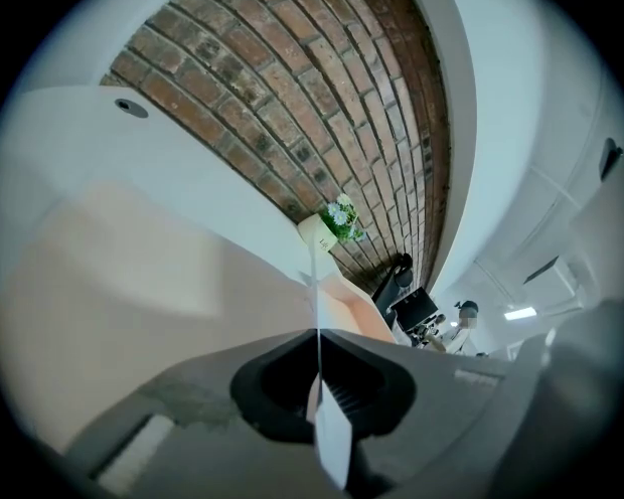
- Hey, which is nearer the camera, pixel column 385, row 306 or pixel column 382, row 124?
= pixel column 382, row 124
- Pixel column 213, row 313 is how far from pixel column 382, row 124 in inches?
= 21.4
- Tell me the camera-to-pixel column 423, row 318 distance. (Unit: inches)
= 53.9
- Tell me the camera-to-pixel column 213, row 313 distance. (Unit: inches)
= 4.2
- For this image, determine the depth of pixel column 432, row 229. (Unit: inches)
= 33.4
